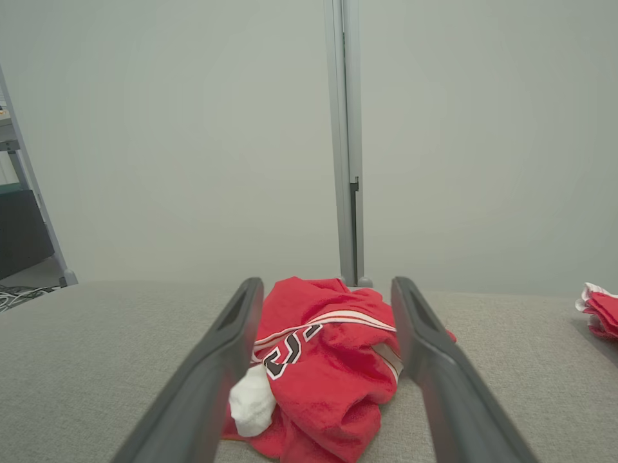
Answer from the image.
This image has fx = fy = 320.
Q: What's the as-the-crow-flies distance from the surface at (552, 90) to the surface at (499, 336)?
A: Approximately 54.1cm
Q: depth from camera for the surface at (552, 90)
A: Approximately 60.3cm
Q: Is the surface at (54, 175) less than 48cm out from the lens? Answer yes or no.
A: No
